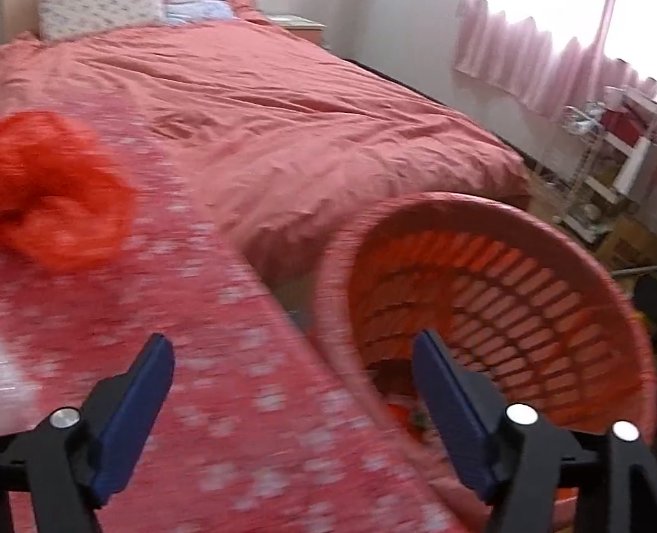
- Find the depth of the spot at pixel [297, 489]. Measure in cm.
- 14.1 centimeters or so.
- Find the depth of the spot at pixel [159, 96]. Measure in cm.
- 98.7 centimeters or so.
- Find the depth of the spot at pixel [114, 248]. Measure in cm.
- 15.7 centimeters or so.
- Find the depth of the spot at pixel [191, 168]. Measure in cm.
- 70.7 centimeters or so.
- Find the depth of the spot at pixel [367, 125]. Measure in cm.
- 97.9 centimeters or so.
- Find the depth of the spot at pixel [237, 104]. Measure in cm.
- 100.5 centimeters or so.
